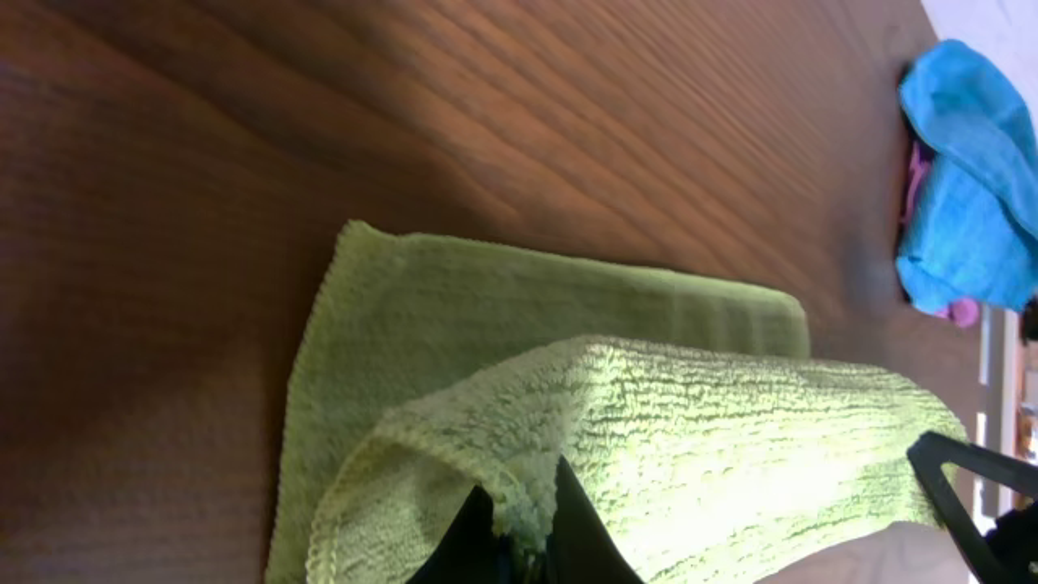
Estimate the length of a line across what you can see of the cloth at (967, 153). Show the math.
Physical span ≈ 23.8 cm
Edges: (967, 47), (967, 296)
Apparent span = 296 - 47 = 249 px
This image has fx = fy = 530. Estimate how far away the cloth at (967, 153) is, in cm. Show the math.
Depth = focal length · physical span / apparent span = 530 · 23.8 / 249 = 50.7 cm
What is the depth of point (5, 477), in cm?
9.8
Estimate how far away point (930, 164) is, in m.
0.49
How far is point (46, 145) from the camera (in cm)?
10.0
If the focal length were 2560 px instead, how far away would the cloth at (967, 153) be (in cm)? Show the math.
Depth = focal length · physical span / apparent span = 2560 · 23.8 / 249 = 244.7 cm
